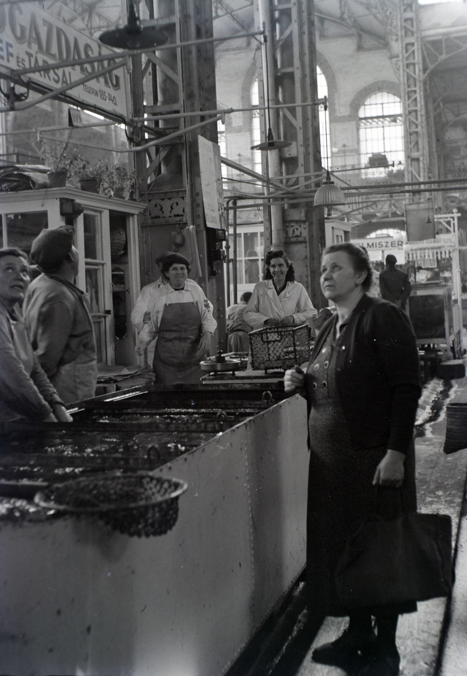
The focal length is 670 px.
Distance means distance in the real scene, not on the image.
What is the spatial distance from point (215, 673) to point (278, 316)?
369cm

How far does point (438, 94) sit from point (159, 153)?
2552 cm

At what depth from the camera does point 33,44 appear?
5555mm

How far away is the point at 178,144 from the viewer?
25.2 feet

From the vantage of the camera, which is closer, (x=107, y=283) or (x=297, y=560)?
(x=297, y=560)

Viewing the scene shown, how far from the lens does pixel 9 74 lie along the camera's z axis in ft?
17.4

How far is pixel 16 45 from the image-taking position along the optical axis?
5406mm

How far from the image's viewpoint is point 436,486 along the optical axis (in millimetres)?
5461

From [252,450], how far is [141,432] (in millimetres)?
479

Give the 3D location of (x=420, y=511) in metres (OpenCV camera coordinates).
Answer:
(1.36, 1.26, 4.87)

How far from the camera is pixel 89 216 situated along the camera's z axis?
24.3 feet

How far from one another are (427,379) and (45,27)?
27.4 feet

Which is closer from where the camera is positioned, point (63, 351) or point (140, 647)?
point (140, 647)

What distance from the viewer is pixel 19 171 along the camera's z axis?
22.7 ft

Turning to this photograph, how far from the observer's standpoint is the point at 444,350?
42.4 feet

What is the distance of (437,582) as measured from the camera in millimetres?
2570

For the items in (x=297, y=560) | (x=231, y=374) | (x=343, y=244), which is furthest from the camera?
(x=231, y=374)

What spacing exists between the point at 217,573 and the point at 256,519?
0.47 meters

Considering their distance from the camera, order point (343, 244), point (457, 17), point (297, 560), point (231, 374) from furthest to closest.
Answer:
point (457, 17) → point (231, 374) → point (297, 560) → point (343, 244)

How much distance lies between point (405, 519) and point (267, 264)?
11.8 ft

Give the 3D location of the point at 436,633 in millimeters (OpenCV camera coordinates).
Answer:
(980, 1430, 3227)

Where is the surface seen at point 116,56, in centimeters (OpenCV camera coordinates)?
(-89, -213, 506)
